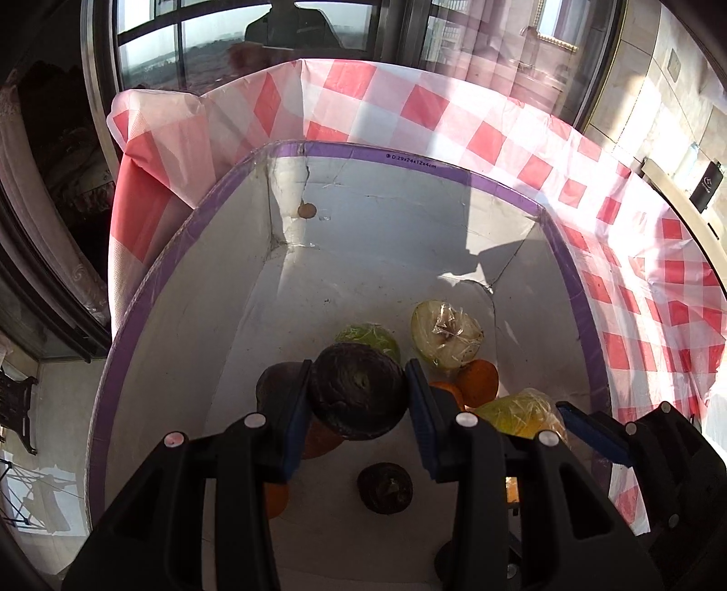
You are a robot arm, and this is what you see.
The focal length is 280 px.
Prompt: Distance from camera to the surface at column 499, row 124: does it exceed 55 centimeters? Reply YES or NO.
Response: NO

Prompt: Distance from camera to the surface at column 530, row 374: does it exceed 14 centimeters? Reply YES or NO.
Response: YES

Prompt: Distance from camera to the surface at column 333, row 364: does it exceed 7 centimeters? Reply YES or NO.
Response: YES

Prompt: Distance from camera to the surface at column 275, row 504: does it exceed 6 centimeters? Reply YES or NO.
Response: YES

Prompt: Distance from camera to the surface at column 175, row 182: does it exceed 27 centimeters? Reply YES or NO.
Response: NO

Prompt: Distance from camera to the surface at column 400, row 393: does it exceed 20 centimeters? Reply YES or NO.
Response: NO

